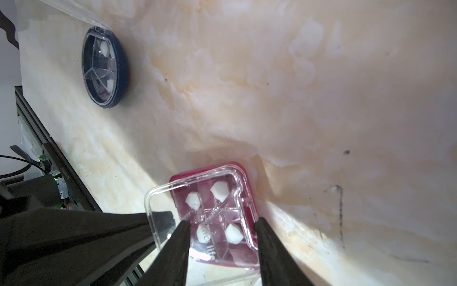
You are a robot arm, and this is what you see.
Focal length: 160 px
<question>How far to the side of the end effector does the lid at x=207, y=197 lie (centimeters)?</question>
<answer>Left 1.4 centimeters.</answer>
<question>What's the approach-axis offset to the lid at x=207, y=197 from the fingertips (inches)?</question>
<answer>1.1 inches.</answer>
